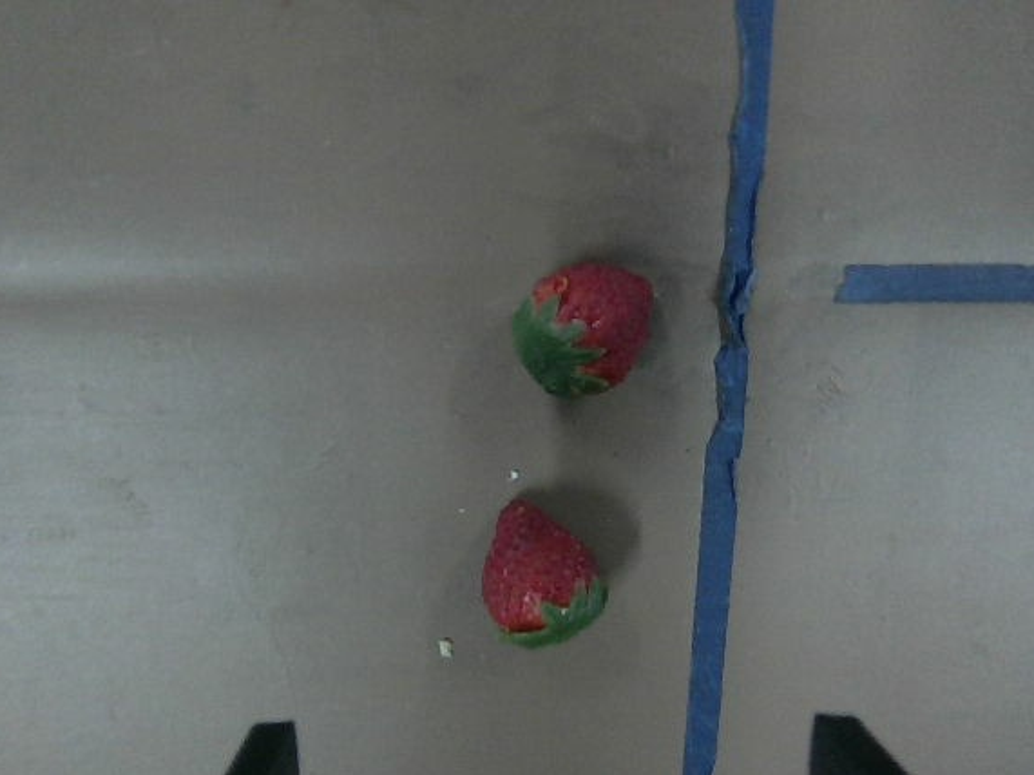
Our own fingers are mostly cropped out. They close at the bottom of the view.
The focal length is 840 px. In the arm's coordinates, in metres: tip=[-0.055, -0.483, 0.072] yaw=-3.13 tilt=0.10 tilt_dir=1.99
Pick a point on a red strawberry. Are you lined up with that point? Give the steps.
Red strawberry: pixel (545, 596)
Going straight down, the gripper lands at: (527, 627)
Gap right in the picture ≈ 0.005 m
Gap up in the picture ≈ 0.009 m
Picture right, in the arm's axes = (cos(yaw), sin(yaw)) = (cos(-3.13), sin(-3.13)) = (-1.000, -0.012)
Picture up, in the arm's axes = (-sin(yaw), cos(yaw)) = (0.012, -1.000)
Move = gap right × picture right + gap up × picture up = 0.005 × (-1.000, -0.012) + 0.009 × (0.012, -1.000) = (-0.005, -0.009) m
Goal = tip + move = (-0.055, -0.483) + (-0.005, -0.009) = (-0.060, -0.492) m
Length of the move = √((-0.005)² + (-0.009)²) = 0.010 m
Lined up (within 0.02 m)? 0.010 < 0.02, so yes
